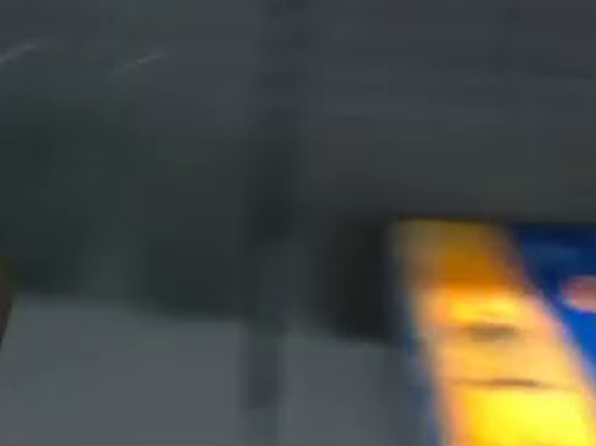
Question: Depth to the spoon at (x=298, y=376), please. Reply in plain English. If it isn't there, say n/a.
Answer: n/a

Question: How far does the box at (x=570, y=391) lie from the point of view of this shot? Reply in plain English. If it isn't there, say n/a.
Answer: I'd say 29.5 cm.

